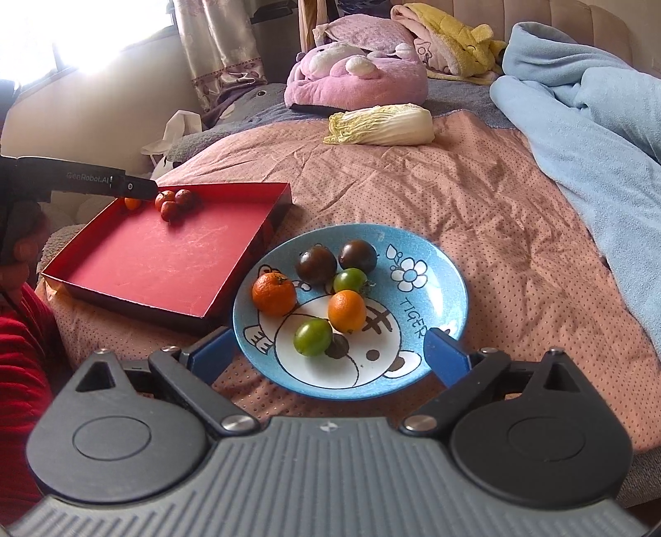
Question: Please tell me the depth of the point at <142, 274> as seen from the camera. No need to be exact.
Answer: 342 mm

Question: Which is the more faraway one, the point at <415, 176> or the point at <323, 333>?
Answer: The point at <415, 176>

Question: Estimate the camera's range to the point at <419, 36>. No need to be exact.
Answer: 1023 mm

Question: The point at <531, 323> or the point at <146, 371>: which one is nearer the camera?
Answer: The point at <146, 371>

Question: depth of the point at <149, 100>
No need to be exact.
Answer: 1232 mm

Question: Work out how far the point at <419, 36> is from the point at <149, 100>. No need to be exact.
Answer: 1329 mm

